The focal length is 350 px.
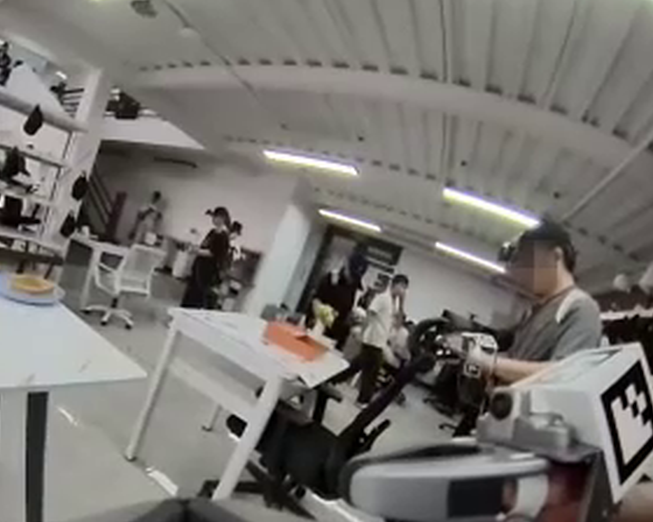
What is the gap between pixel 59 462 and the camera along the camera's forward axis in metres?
1.018

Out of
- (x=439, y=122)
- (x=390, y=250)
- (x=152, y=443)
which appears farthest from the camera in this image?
(x=390, y=250)

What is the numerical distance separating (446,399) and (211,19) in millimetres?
6351

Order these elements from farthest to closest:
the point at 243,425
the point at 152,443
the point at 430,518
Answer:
1. the point at 152,443
2. the point at 243,425
3. the point at 430,518

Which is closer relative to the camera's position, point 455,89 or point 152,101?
point 455,89

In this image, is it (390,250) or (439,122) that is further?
(390,250)

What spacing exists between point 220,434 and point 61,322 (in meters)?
1.569

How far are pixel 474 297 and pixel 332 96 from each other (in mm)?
4104

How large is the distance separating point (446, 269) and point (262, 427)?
5645mm

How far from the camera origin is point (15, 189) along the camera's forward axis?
2.310 m

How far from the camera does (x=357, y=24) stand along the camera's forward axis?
2.515 meters

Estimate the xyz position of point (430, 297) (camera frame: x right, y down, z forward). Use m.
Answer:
(1.759, 0.573, 6.342)

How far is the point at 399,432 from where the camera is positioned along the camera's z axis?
13.595 ft

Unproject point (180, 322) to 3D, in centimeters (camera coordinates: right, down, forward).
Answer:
(-59.2, 25.0, 136.9)

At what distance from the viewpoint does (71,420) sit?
1326mm

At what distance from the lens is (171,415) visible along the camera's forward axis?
1926mm

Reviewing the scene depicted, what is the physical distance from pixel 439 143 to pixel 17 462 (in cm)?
435.9

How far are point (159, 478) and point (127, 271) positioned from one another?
224.0 cm

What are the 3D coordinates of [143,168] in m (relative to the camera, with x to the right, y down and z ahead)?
(-2.967, -1.708, 5.499)

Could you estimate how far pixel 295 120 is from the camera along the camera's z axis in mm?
4427

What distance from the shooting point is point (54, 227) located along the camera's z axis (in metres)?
3.081

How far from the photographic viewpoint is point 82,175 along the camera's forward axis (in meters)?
3.033

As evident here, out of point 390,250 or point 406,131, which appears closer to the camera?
point 406,131
